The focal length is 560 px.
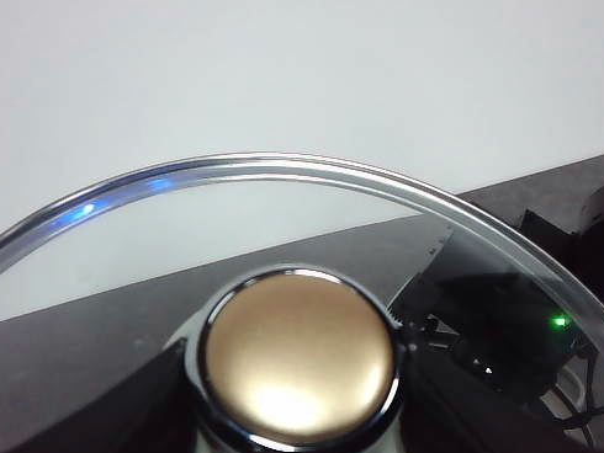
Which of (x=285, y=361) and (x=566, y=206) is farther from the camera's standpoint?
(x=566, y=206)

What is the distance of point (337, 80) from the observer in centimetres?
86.8

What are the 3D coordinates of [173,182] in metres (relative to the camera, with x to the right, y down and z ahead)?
(-0.046, -0.016, 0.201)

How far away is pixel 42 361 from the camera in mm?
734

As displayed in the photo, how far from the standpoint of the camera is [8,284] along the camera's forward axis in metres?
0.817

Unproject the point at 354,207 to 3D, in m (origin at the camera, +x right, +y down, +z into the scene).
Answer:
(0.092, -0.034, 0.986)

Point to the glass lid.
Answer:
(260, 223)

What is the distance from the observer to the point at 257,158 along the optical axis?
0.206 m

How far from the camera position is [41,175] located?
77.1cm

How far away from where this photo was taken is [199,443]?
11.4 cm

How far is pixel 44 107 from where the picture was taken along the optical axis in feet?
2.415

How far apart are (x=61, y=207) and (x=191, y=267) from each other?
746mm

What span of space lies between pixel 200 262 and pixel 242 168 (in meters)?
0.733

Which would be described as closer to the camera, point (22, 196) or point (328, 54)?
point (22, 196)

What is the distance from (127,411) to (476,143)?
1013 millimetres

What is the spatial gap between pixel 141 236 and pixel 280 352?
0.795 metres

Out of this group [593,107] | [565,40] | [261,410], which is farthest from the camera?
[593,107]

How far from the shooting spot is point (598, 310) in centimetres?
18.0
